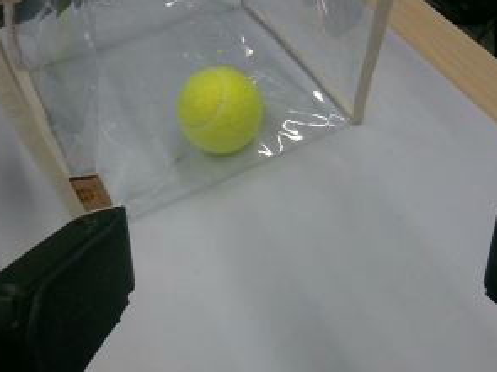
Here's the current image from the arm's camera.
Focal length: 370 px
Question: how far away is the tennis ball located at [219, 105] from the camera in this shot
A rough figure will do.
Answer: Around 26 centimeters.

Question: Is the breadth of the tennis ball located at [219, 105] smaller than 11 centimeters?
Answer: Yes.

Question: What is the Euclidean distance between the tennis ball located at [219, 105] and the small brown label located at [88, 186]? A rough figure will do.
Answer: Around 10 centimeters.

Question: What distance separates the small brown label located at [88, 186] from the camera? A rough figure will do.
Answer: Around 23 centimeters.

